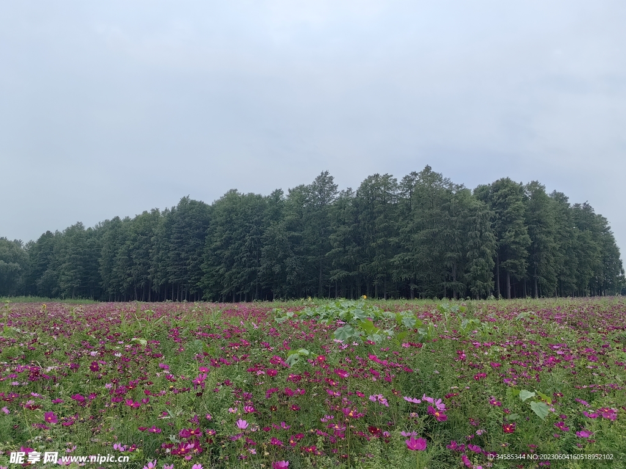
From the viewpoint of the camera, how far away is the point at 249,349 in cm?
541

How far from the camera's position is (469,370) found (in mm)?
4199

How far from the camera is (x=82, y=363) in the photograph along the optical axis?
181 inches

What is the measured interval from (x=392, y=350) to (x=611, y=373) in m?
2.46

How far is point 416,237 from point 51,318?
2876 cm

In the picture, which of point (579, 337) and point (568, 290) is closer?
point (579, 337)

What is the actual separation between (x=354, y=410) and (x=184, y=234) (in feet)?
151

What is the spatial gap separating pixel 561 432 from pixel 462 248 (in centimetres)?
3142

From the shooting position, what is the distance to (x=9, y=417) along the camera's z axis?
10.8ft

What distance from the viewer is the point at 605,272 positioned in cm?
5672

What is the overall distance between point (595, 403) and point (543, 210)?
39.6m

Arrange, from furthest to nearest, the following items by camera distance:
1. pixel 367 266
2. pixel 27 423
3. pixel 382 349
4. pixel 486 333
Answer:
pixel 367 266
pixel 486 333
pixel 382 349
pixel 27 423

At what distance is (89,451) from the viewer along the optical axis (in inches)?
112

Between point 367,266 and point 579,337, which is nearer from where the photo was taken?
point 579,337

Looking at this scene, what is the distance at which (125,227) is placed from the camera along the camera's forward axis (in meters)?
59.2

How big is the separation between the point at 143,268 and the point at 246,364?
5047 centimetres

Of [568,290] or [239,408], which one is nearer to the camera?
[239,408]

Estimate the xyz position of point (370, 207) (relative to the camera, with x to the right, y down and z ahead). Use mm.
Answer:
(5670, -2699, 36219)

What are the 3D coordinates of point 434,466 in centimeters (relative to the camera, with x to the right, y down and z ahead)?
(100, 192, 302)

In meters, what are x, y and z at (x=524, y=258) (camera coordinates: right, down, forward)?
(20.14, 2.30, 34.81)

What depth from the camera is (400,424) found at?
3359 mm

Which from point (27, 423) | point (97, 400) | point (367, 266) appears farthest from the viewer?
point (367, 266)

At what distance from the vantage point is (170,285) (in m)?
49.5
